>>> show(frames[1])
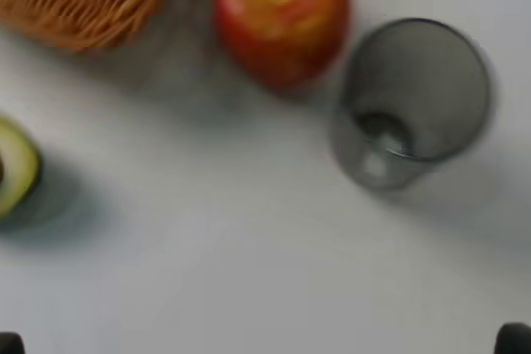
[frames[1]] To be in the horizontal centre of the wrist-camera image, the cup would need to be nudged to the left.
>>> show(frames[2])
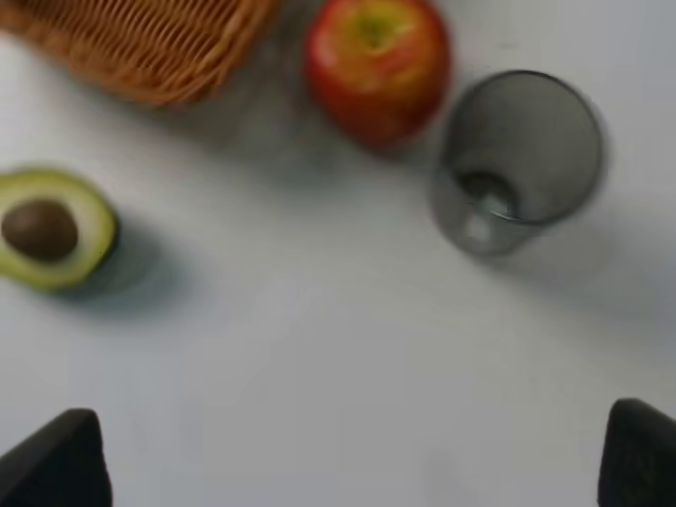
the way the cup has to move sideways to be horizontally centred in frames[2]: left.
